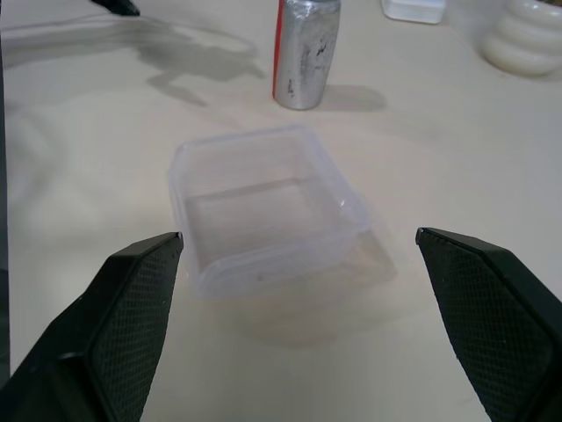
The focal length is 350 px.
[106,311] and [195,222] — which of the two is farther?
[195,222]

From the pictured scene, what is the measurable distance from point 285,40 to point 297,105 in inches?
2.63

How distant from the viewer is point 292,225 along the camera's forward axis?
0.858 feet

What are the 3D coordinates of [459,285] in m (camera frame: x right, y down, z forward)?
(0.043, 0.018, 0.081)

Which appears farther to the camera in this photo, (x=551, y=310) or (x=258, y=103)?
(x=258, y=103)

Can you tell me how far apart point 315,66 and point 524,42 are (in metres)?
0.301

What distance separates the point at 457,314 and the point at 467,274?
1.1 cm

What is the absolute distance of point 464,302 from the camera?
79mm

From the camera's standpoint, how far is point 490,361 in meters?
0.069

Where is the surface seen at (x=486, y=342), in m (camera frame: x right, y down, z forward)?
(0.044, 0.027, 0.070)

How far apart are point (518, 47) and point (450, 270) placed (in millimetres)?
487

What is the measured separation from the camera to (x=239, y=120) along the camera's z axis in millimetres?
342

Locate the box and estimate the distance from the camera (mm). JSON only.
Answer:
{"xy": [262, 207], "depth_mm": 270}

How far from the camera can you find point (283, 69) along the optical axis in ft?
1.070

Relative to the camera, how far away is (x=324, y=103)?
381 mm

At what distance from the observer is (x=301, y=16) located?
11.08 inches

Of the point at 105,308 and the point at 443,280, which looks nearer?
the point at 105,308

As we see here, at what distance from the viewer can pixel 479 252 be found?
0.245 ft
